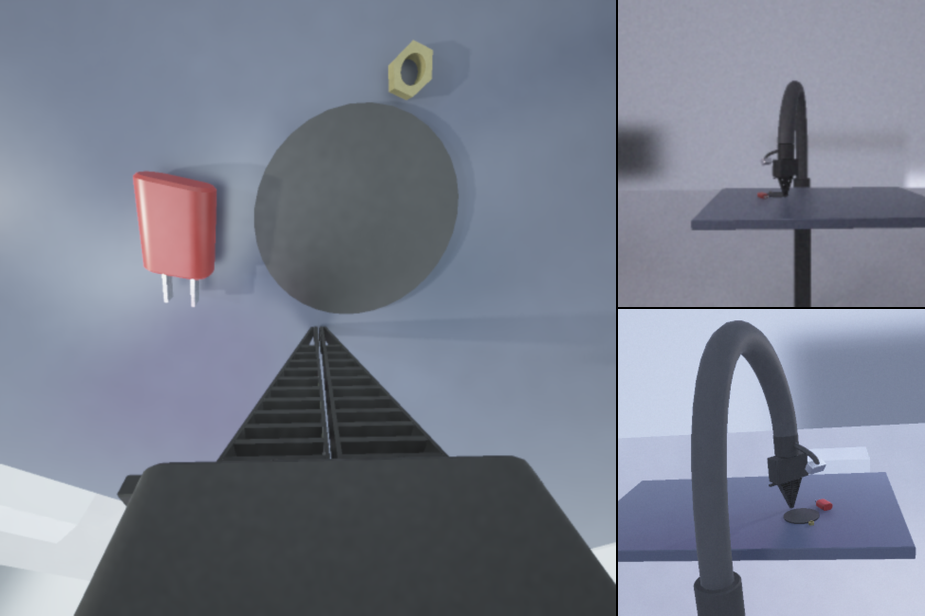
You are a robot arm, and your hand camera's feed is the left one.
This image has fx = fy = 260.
### From where this photo was taken, how far away is the plug @ (176, 228) (cm)? Just the number.
10.1

### The nut @ (423, 67) from the coaster @ (355, 208), distance (cm)? Just the number.
5.0

### Please compute the straight-line distance between the plug @ (176, 228) and the spot at pixel (608, 68). (Unit: cm) Just the number.
17.1

### If you stretched a string from the spot at pixel (305, 18) straight to the spot at pixel (92, 228), how long would it be (cm)? Just the number.
12.0

### Report the depth value at the nut @ (423, 67). (Unit: cm) Just the number.
8.9

### Please report the distance between the lens and the coaster @ (355, 208). (Unit: cm) Just the number.
11.2

### I want to know how far the spot at pixel (182, 614) is from the camera. (Unit: cm) Just the number.
4.3

